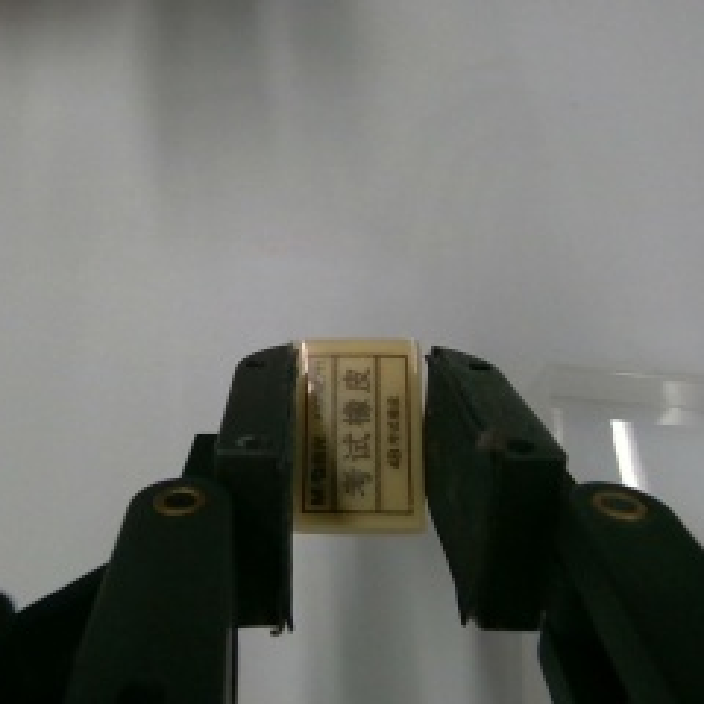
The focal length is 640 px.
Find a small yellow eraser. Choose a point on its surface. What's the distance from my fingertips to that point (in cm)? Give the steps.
Where the fingertips would meet: at (348, 389), depth: about 11.2 cm
Small yellow eraser: at (356, 388), depth: about 9.0 cm
Forward = object depth - fingertip depth = 9.0 - 11.2 = -2.2 cm
Right of the fingertips: about -0.1 cm
Down from the fingertips: about -0.1 cm
Distance = sqrt(forward^2 + right^2 + down^2) = sqrt((-2.2)^2 + (-0.1)^2 + (-0.1)^2) = 2.2 cm
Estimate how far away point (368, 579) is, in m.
0.152
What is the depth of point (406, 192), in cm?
19.1
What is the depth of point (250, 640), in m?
0.147
